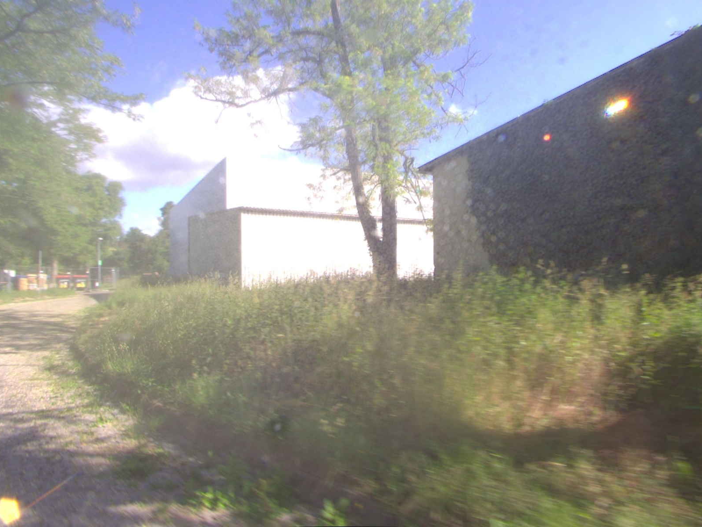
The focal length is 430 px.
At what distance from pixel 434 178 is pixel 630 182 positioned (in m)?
5.85

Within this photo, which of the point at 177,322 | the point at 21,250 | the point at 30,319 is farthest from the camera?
the point at 21,250

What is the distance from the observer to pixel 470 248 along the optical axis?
12.4 m

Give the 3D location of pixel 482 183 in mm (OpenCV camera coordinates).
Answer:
(3585, -2103, 11893)

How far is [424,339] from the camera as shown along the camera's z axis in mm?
4382

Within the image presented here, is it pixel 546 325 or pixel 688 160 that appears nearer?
pixel 546 325

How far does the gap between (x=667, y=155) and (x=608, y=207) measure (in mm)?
1276

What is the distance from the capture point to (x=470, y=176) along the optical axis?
40.6 ft

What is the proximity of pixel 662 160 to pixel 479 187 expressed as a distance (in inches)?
180

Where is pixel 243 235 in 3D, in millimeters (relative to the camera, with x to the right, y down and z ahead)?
(-5184, -1304, 20587)

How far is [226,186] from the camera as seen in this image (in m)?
49.4

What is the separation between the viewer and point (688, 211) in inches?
304

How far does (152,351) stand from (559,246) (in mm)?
8460

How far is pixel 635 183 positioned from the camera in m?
8.68

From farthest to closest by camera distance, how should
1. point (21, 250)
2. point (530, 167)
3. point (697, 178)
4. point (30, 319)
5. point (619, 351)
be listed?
1. point (21, 250)
2. point (30, 319)
3. point (530, 167)
4. point (697, 178)
5. point (619, 351)

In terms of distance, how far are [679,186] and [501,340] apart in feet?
20.1

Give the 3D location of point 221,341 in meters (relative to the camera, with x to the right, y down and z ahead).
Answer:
(-1.57, 0.92, 5.17)

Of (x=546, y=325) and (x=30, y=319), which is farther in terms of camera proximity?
(x=30, y=319)

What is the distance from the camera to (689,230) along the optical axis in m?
7.74

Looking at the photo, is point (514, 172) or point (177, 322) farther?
point (514, 172)

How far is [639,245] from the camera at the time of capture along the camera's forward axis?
8.47m

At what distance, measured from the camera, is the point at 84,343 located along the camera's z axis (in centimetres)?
908

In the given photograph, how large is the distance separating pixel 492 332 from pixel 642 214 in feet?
19.5
